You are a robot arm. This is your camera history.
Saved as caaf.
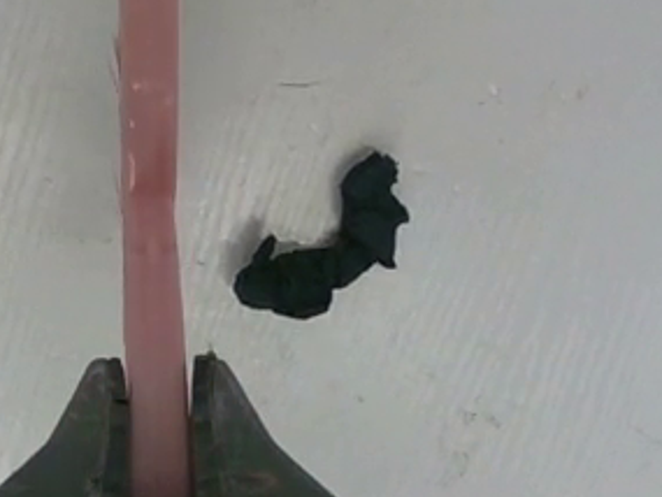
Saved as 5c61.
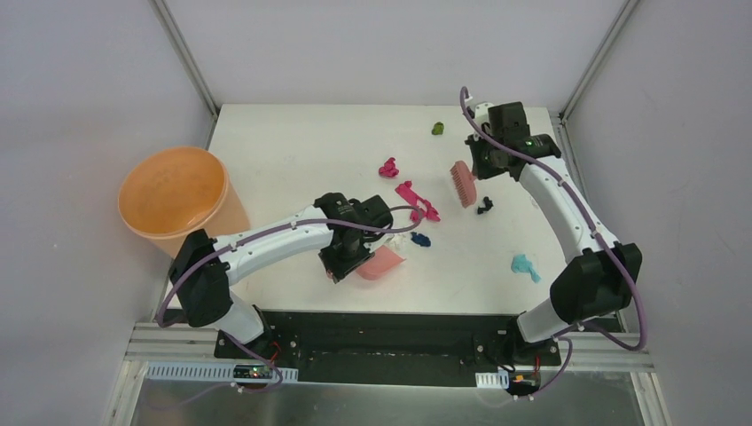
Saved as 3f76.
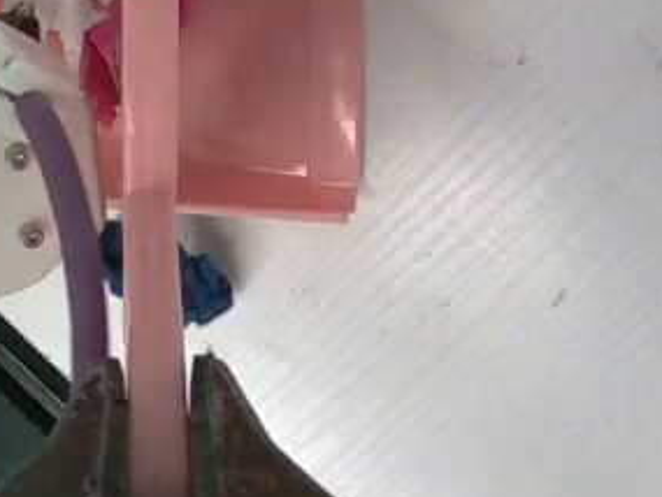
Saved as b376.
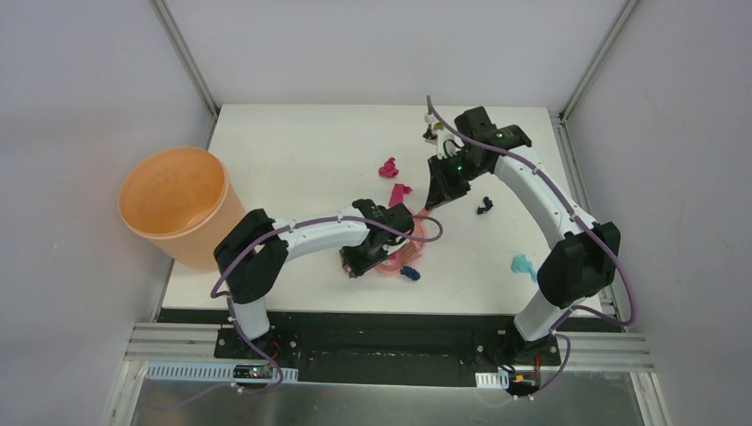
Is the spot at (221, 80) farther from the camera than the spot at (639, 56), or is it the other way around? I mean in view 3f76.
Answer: spot at (221, 80)
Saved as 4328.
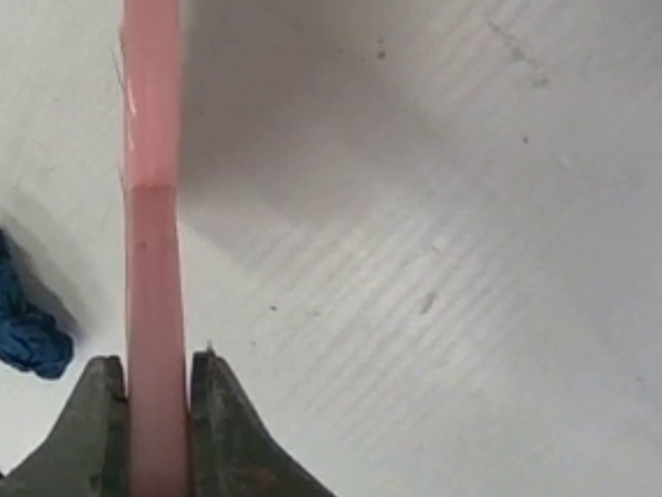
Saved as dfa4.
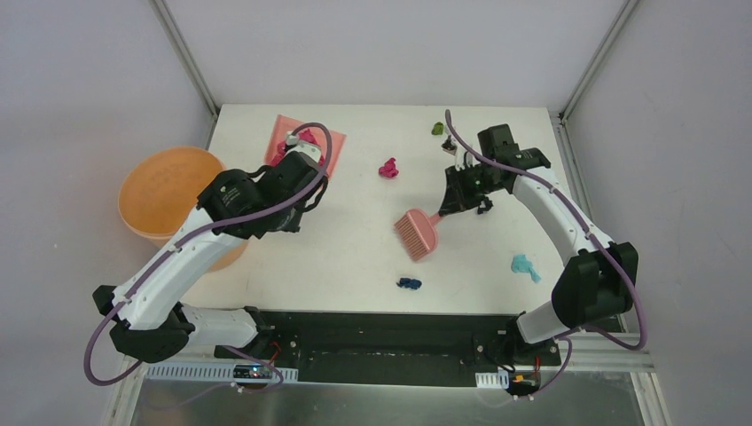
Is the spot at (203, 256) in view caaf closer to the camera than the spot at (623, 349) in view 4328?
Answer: no
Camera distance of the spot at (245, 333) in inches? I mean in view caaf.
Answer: 13.4
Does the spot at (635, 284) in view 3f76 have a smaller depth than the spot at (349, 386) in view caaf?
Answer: yes
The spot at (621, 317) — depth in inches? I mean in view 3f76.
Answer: 12.2
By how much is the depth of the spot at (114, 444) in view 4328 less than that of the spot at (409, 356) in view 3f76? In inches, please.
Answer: 9.3
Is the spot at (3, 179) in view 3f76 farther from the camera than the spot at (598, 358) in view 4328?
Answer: no
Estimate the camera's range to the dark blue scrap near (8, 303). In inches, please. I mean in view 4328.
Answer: 12.7
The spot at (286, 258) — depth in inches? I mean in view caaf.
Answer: 12.8
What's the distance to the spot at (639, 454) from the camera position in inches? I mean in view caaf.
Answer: 15.0
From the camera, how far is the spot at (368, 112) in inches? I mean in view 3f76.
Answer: 12.3
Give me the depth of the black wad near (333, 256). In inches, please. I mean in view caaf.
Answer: 13.0
